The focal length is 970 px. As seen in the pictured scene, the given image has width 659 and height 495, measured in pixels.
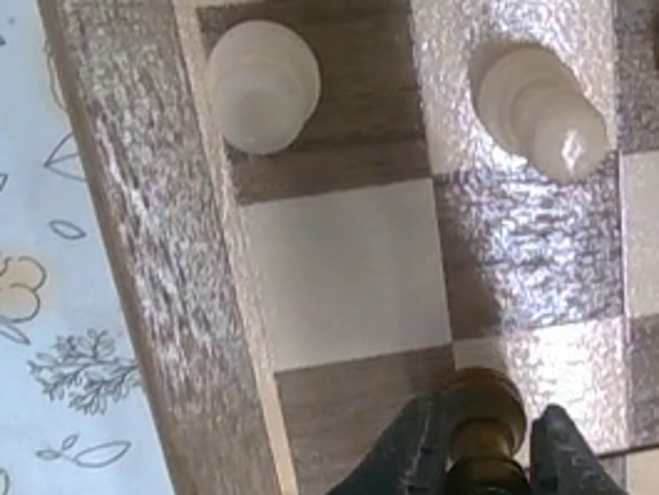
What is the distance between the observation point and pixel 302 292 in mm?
162

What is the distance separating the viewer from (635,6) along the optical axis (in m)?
0.145

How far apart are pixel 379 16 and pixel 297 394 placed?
0.213 feet

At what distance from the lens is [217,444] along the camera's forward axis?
17.2 centimetres

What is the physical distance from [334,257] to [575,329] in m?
0.044

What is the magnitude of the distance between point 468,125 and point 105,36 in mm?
54

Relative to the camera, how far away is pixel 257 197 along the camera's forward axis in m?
0.156

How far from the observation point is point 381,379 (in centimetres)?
16.8

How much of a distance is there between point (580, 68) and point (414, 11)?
2.7cm

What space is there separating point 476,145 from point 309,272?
0.034m

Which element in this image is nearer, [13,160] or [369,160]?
[369,160]

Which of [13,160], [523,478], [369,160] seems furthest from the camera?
[13,160]

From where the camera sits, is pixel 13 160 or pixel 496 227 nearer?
pixel 496 227

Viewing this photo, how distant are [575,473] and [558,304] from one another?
0.199 ft

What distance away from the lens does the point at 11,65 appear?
0.571 ft

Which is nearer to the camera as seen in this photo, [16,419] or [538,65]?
[538,65]

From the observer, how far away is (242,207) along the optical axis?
6.15 inches

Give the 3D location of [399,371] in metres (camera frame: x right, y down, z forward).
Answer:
(0.012, 0.022, 0.168)

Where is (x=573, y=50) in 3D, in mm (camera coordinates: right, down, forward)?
(38, -30, 148)

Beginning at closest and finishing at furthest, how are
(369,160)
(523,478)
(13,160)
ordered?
(523,478) → (369,160) → (13,160)

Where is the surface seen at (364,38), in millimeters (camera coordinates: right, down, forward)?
(6, -31, 147)

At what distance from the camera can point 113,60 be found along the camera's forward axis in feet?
0.486

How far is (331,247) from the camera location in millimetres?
159
